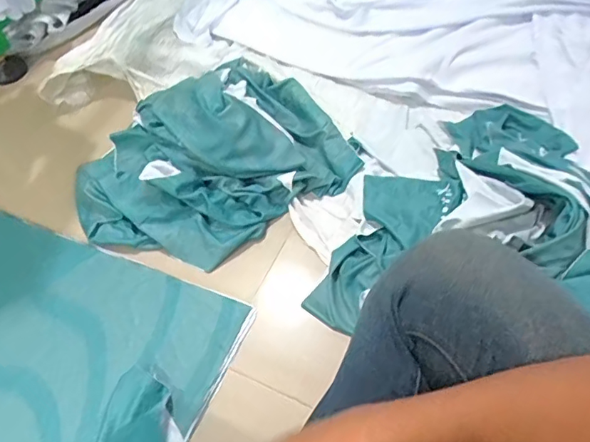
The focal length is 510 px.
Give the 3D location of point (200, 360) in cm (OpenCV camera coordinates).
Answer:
(-12.3, 18.2, 66.0)

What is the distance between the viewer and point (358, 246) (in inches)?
28.78

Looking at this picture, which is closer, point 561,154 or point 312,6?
point 561,154

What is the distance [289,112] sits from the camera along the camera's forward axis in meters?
0.883

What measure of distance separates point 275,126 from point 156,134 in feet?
0.621

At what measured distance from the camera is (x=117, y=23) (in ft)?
3.435

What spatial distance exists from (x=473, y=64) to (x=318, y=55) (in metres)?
0.302

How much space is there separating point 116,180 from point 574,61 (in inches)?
32.10

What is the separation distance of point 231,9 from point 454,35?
0.484m

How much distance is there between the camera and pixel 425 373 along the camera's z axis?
0.448 m

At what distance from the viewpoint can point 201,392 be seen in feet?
2.117

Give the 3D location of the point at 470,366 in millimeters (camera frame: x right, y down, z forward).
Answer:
(150, 124, 431)

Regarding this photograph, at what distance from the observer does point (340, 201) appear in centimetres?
79.1

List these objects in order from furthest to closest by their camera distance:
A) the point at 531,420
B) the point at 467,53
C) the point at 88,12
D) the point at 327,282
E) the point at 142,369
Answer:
the point at 88,12 → the point at 467,53 → the point at 327,282 → the point at 142,369 → the point at 531,420

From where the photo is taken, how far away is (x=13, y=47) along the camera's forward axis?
39.66 inches

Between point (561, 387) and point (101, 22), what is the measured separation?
1145 millimetres

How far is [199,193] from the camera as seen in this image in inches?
29.92

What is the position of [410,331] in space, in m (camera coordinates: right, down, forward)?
(0.103, 0.098, 0.451)

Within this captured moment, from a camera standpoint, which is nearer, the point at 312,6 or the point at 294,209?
the point at 294,209

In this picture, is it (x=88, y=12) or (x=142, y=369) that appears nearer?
(x=142, y=369)

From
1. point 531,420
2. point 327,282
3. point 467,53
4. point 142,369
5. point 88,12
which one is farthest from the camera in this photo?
point 88,12

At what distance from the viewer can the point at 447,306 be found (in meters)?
0.435

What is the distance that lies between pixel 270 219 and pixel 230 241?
6.8 centimetres
